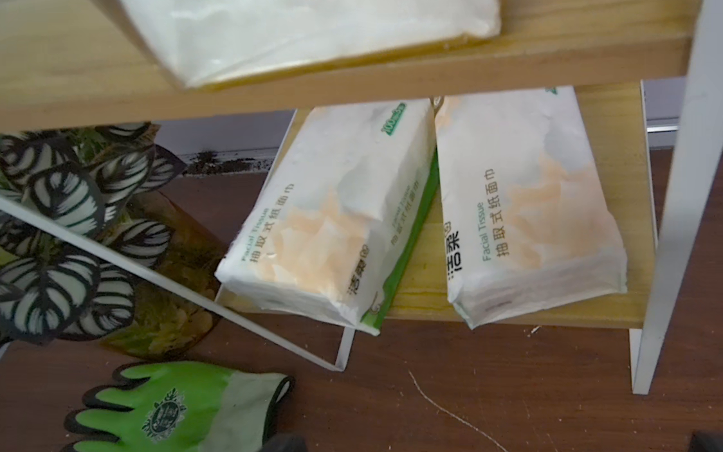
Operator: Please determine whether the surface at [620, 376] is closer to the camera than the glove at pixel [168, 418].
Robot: yes
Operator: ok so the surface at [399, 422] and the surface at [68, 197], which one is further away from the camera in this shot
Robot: the surface at [399, 422]
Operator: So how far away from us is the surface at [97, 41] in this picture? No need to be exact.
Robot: 0.18 m
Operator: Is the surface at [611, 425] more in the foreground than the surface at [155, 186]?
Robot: yes
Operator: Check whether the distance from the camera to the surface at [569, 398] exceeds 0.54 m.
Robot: no
